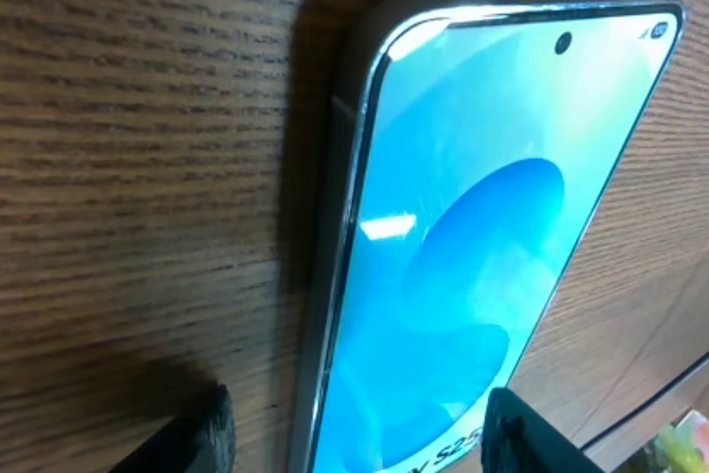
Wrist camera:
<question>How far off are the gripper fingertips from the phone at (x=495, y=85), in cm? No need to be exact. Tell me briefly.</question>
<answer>Measured at the fingertips, my distance to the phone at (x=495, y=85) is 6cm.</answer>
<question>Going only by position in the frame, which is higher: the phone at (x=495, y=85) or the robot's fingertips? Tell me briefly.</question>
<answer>In the frame, the phone at (x=495, y=85) appears higher than the robot's fingertips.</answer>
